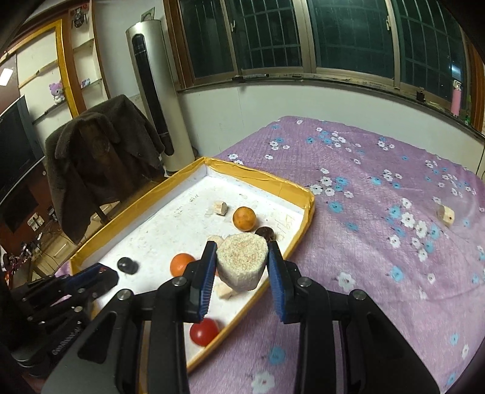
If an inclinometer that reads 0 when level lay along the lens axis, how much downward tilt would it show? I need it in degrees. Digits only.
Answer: 39
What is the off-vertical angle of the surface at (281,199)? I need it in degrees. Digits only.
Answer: 23
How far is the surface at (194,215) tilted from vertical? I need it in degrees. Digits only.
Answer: 88
